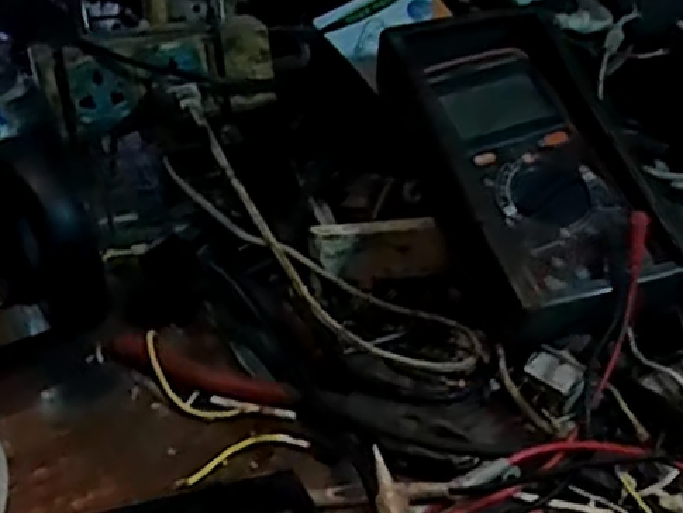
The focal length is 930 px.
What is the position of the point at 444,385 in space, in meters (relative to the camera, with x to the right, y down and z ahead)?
(0.054, 0.068, 0.487)

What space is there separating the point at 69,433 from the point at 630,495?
0.860 ft

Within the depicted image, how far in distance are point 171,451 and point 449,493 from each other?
0.460 ft

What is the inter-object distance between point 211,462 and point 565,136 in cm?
27.0

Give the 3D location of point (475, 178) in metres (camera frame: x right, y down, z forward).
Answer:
(0.073, -0.043, 0.505)

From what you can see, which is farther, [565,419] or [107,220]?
[107,220]

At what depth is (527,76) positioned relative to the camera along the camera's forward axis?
552 millimetres

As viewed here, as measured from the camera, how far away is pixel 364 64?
0.600 m

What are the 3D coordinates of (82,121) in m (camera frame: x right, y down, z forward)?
(-0.147, -0.076, 0.542)

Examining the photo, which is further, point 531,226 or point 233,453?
point 531,226

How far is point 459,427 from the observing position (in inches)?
18.06

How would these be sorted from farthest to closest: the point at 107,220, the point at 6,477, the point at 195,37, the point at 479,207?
the point at 107,220, the point at 195,37, the point at 479,207, the point at 6,477

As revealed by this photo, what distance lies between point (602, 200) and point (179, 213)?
10.85 inches

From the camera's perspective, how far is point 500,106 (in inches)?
21.04

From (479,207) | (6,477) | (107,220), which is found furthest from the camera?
(107,220)

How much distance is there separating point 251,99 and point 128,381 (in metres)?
0.190

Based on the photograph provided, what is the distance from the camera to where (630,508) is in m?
0.401

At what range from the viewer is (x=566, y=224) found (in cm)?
49.8

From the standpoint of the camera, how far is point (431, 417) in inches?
17.72

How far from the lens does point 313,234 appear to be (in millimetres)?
552

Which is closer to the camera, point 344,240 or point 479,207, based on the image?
point 479,207

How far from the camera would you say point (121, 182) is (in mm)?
631

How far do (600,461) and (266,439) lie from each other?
157 millimetres
